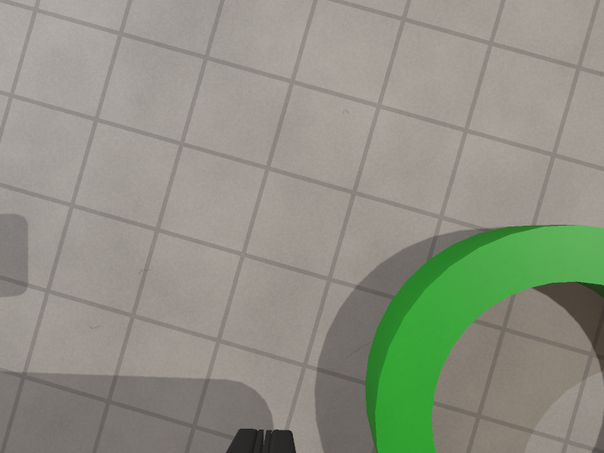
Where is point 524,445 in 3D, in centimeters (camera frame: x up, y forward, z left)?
(-7.1, 15.4, -7.2)

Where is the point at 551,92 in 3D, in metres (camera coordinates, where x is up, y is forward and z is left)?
(0.043, 0.154, -0.080)

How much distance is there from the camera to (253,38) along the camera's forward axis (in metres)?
0.156

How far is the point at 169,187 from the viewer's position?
15.6cm

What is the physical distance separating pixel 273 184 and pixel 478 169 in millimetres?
66

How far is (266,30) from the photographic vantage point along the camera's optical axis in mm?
156

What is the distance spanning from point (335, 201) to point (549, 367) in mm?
88

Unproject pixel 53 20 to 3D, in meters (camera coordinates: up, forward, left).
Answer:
(0.068, 0.157, 0.082)

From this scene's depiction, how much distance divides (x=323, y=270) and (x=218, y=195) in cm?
4.2

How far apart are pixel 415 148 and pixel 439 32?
38 mm

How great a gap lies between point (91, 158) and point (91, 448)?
3.75 inches

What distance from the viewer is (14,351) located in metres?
0.157

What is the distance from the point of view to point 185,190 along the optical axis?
0.512ft

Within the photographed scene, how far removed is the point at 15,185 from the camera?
6.18 inches

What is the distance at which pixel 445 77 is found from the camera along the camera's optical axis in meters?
0.155

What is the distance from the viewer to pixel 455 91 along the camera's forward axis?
0.507 feet

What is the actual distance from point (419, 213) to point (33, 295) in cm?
12.9

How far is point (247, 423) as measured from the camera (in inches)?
6.13
